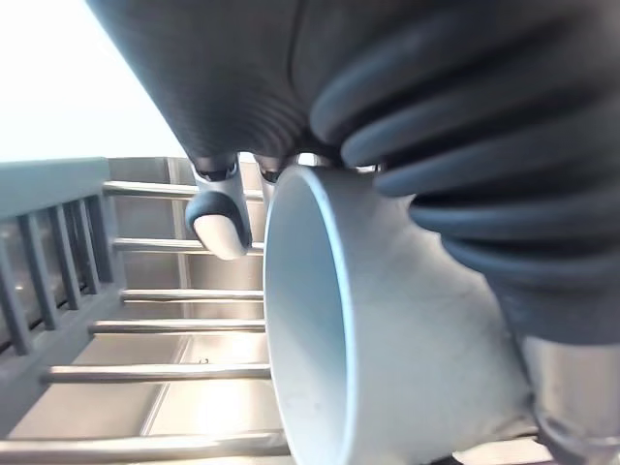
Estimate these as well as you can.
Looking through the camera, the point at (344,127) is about 6 cm away.
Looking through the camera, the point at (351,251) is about 7 cm away.
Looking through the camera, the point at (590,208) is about 5 cm away.
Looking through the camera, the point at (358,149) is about 6 cm away.
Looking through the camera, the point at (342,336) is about 14 cm away.
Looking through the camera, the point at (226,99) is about 7 cm away.
